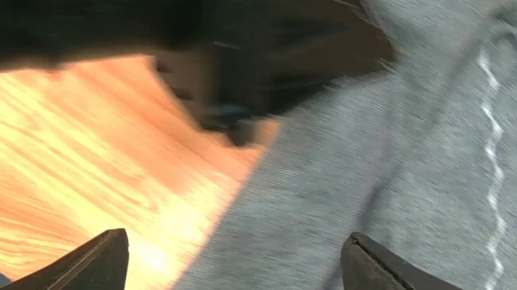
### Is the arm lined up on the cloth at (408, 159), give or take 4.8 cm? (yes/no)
No

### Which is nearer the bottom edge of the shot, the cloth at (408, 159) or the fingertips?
The fingertips are closer to the bottom edge than the cloth at (408, 159).

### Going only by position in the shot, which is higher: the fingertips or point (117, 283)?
The fingertips are higher in the shot.

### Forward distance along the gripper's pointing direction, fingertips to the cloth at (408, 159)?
The approach depth from the fingertips to the cloth at (408, 159) is about 7.2 cm.

